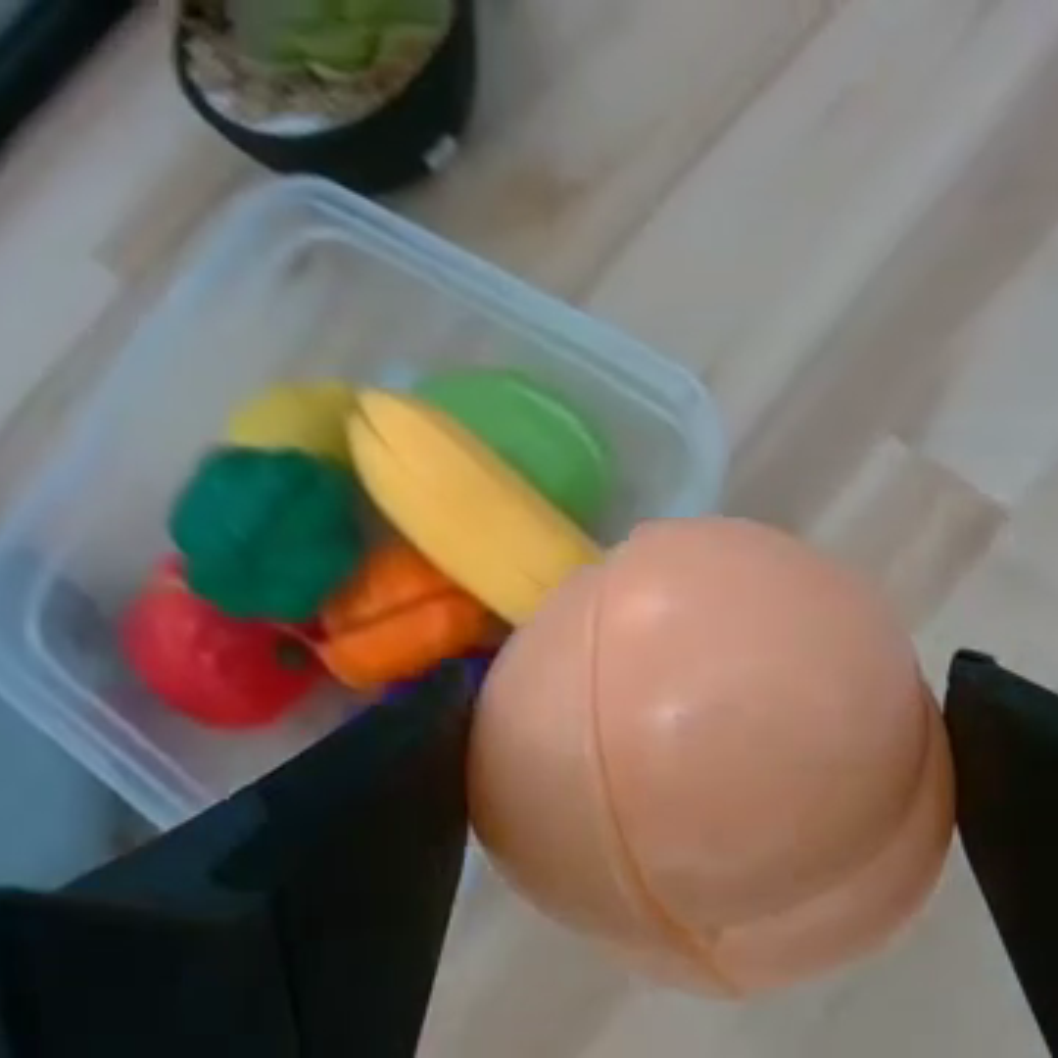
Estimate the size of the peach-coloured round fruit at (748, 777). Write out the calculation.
Actual size ~ 5.0 cm
Endpoints: (523, 627), (926, 896)
Size in the image = sqrt((926 - 523)**2 + (896 - 627)**2) = 485 px
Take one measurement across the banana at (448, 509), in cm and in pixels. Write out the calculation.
Actual size ~ 3.1 cm
Endpoints: (417, 545), (495, 457)
Size in the image = sqrt((495 - 417)**2 + (545 - 457)**2) = 118 px
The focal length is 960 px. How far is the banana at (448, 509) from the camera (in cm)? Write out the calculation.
Distance from the camera = focal length * actual size / size in the image = 960 * 3.1 / 118 = 25.2 cm
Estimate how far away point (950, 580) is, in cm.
28.9
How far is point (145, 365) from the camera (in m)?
0.272
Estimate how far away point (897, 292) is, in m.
0.314
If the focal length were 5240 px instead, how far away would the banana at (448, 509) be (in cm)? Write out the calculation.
Distance from the camera = focal length * actual size / size in the image = 5240 * 3.1 / 118 = 137.7 cm
